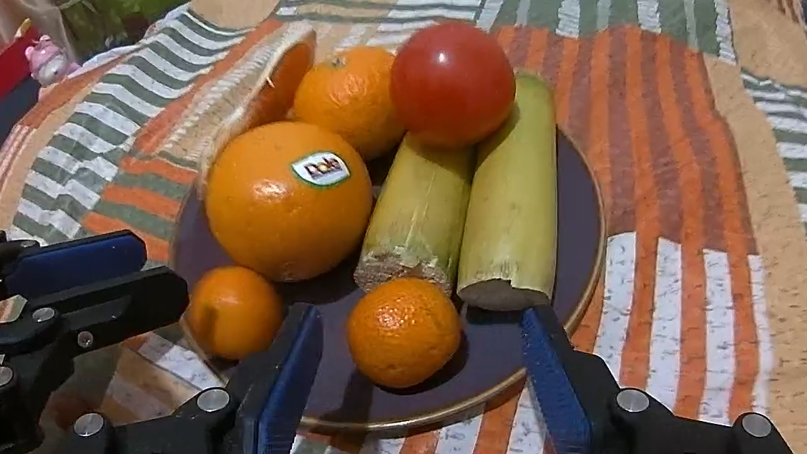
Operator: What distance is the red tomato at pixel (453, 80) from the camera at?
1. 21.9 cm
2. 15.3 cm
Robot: 2
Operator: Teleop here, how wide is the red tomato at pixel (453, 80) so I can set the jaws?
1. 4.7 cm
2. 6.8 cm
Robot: 1
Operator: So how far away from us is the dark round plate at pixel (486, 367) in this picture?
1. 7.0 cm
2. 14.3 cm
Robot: 2
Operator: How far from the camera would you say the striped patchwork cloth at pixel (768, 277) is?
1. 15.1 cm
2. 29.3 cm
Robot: 1
